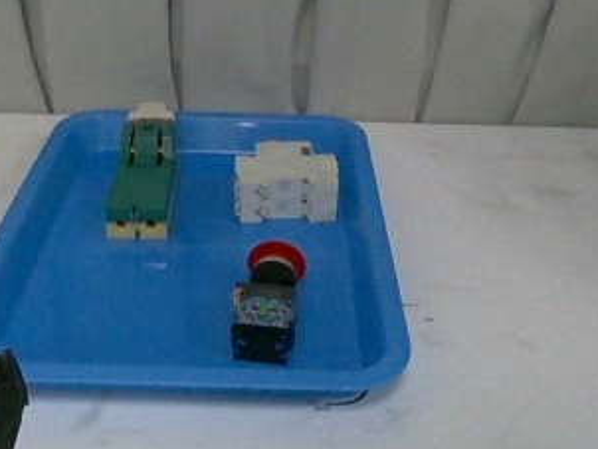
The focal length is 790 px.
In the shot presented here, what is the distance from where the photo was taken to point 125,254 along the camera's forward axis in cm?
55.1

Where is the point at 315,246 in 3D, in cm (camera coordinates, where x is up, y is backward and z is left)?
(-1.5, -57.1, -1.1)

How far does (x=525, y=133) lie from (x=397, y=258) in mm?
252

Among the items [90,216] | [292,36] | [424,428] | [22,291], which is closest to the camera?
[424,428]

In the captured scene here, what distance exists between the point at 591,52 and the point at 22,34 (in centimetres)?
49.4

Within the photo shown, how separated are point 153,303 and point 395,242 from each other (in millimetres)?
185

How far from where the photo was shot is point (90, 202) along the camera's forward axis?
605 mm

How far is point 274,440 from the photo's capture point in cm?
42.3

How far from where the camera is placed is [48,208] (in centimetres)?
57.4

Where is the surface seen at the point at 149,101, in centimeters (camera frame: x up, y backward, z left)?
(11.2, -71.3, 13.7)

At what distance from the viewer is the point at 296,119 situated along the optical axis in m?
0.673

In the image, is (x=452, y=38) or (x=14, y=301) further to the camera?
(x=452, y=38)

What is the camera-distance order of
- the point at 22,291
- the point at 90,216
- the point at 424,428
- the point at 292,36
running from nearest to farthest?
the point at 424,428 → the point at 22,291 → the point at 90,216 → the point at 292,36

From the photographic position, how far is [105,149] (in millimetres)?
663

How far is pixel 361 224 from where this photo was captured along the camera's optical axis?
1.827 ft

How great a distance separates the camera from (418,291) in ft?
1.767

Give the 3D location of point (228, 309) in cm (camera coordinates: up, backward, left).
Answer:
(-5.4, -50.7, 4.5)

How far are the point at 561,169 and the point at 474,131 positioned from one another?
0.303 ft

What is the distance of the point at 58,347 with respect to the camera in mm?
469

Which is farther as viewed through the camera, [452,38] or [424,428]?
[452,38]

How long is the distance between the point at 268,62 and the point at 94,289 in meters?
0.278

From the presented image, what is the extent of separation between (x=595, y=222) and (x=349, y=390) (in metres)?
0.299
